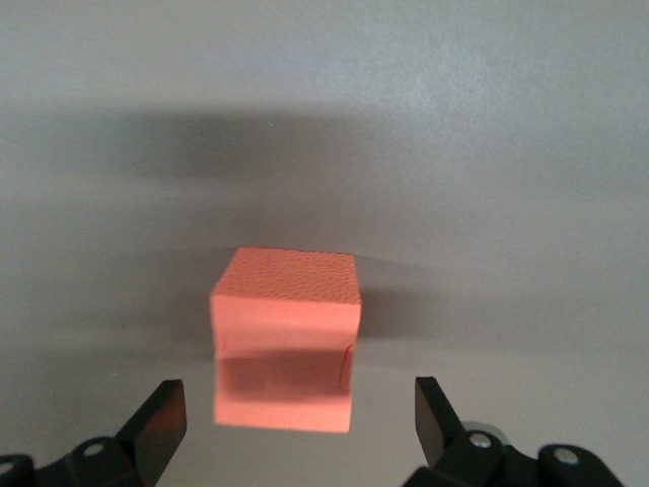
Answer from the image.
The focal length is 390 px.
With depth held fixed, what translation aligns the gripper with the orange block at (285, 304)?
0.6 cm to the left, 3.6 cm up
